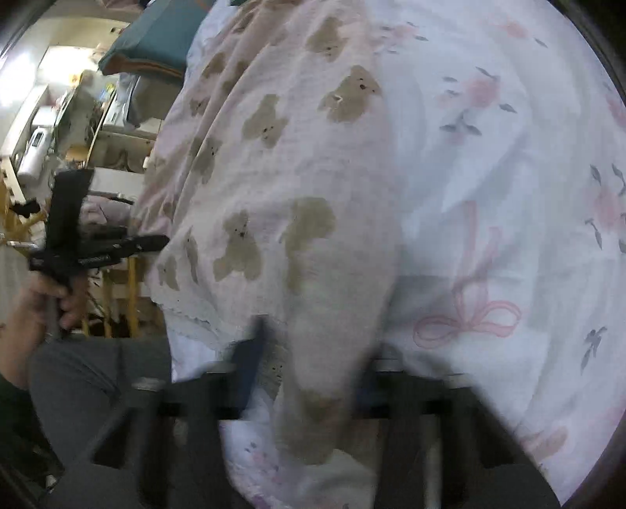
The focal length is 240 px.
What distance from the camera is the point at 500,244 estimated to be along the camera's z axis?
77 mm

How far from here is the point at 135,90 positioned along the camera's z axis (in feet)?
1.61

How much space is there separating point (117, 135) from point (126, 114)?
1.97 meters

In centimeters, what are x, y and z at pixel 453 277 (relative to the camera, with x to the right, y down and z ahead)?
(6.3, 0.7, 8.9)

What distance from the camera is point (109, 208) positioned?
101.0cm

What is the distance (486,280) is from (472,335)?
0.081 ft

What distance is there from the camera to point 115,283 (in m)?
1.22

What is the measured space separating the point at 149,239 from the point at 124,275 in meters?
1.40

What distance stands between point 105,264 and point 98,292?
1.64 m

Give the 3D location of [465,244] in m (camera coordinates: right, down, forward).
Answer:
(0.067, -0.007, 0.085)

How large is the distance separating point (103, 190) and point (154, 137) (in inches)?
32.26

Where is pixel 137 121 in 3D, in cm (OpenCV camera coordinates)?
(-60.3, -50.4, 61.0)

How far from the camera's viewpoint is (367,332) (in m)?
0.11

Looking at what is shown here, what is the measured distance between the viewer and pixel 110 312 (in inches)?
50.45

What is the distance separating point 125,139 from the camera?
5.959 ft

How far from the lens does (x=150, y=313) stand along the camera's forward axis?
1.38 metres

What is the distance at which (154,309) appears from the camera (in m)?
1.41

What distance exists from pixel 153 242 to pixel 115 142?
271.5cm
